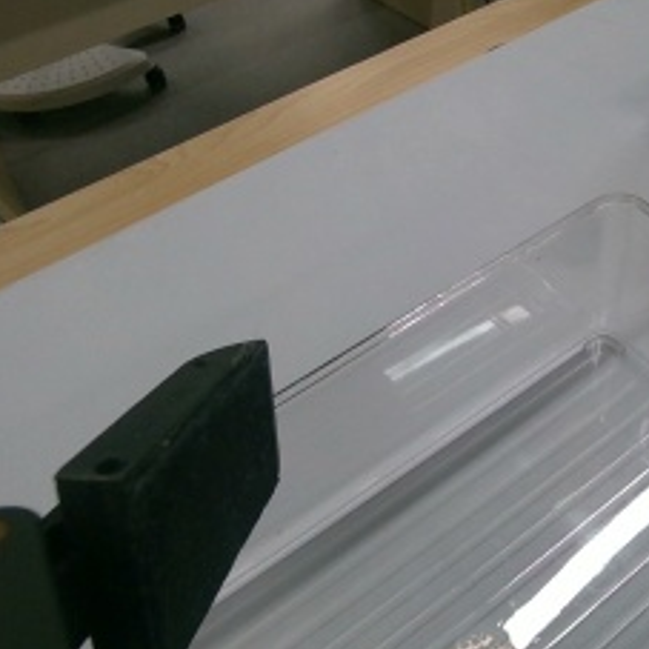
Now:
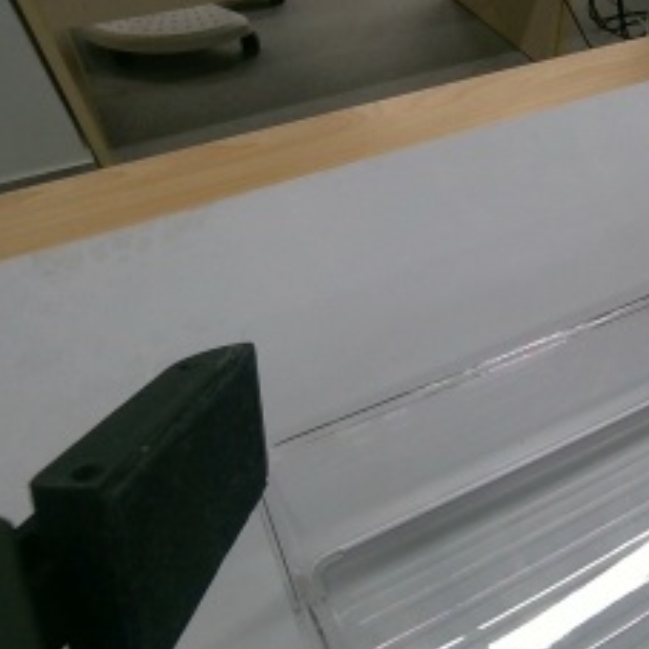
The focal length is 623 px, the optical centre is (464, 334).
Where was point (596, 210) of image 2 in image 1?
[389, 229]
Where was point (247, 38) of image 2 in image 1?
[151, 73]
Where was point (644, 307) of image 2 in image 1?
[431, 337]
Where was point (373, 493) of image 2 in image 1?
hidden
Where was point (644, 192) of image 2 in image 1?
[445, 198]
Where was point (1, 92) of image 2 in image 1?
out of view
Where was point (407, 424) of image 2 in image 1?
hidden
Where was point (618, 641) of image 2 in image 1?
out of view
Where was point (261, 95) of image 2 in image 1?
[174, 129]
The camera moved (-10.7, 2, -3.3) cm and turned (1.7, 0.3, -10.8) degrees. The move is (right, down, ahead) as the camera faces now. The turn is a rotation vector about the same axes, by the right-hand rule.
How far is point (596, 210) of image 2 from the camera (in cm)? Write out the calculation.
Match in image 1: (389, 229)
Lens distortion: small
Corrected for the turn = (389, 229) rotated by (-1.7, -0.3, 10.8) degrees = (405, 235)
Disparity in x = 405 - 596 = -191 px
Pixels from centre = 405 - 464 = -59 px
Depth = (focal length * move right - pixels from centre * move ahead) / disparity = (623 * (-10.7) - (-59) * (-3.3)) / (-191) = (-6666.1 - 194.7) / (-191) = -6860.8 / (-191) = 35.9 cm
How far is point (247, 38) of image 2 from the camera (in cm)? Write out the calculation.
Match in image 1: (151, 73)
Lens distortion: small
Corrected for the turn = (151, 73) rotated by (-1.7, -0.3, 10.8) degrees = (203, 40)
Disparity in x = 203 - 247 = -44 px
Pixels from centre = 203 - 464 = -261 px
Depth = (focal length * move right - pixels from centre * move ahead) / disparity = (623 * (-10.7) - (-261) * (-3.3)) / (-44) = (-6666.1 - 861.3) / (-44) = -7527.4 / (-44) = 171.1 cm
